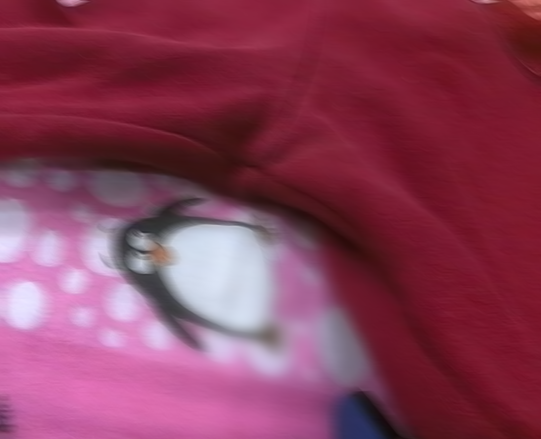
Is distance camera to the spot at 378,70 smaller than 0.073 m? no
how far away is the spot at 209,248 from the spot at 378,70 0.112 m
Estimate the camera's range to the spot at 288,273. It's 0.134 m away.
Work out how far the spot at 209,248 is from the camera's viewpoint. Looks like 0.131 m.
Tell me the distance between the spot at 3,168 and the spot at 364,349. Close to 0.134 m.
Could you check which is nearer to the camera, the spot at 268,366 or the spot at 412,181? It's the spot at 268,366.
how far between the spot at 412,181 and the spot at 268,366 Estimated: 0.081 m.
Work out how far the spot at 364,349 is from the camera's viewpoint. It's 0.122 m away.
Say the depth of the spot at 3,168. The depth is 0.124 m.
